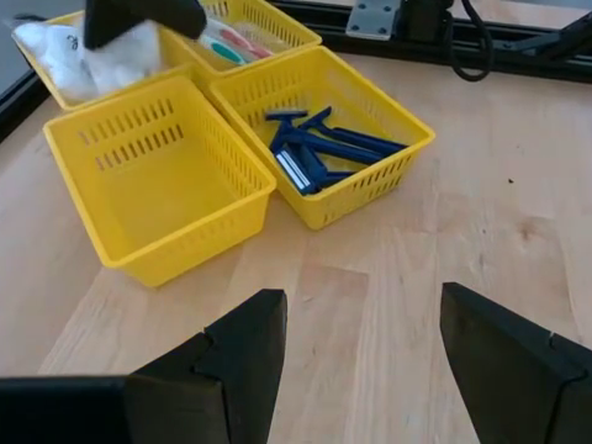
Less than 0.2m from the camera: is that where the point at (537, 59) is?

No.

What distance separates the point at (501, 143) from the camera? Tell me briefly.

Estimated at 0.353m.

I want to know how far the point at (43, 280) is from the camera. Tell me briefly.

Estimated at 0.289m.

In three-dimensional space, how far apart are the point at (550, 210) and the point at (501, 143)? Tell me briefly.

Estimated: 0.080m.

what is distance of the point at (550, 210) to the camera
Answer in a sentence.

The camera is 0.306m from the point at (550, 210).

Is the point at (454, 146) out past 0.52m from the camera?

No.

